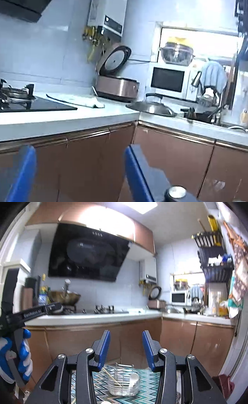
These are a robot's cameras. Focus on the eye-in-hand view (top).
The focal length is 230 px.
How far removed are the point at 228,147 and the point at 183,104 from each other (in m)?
0.66

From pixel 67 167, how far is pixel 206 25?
4.898ft

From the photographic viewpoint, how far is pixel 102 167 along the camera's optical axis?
3.259 feet

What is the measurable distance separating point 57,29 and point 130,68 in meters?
0.74

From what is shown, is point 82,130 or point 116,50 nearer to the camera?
point 82,130

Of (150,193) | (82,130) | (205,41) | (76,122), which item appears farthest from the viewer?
(205,41)

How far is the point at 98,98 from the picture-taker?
1.63m

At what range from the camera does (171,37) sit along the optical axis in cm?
172.6

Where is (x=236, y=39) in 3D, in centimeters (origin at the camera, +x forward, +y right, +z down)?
(160.3, 91.9, -46.5)

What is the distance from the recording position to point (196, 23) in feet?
5.52

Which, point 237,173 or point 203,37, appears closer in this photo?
point 237,173

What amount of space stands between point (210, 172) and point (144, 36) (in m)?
1.21

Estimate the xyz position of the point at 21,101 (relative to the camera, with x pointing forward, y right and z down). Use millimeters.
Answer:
(761, -372, 4)

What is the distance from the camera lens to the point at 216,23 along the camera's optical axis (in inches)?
63.66

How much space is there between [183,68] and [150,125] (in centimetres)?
65.0

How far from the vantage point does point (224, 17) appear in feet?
5.20

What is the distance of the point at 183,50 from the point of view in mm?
1690

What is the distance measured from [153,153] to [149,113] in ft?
0.72

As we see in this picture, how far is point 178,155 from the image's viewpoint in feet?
3.78

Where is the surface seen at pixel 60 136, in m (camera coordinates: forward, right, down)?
(0.675, -0.195, 0.110)

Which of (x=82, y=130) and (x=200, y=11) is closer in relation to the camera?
(x=82, y=130)

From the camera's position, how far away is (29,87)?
825 mm

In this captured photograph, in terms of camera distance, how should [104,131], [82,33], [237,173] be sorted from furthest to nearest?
[82,33], [237,173], [104,131]
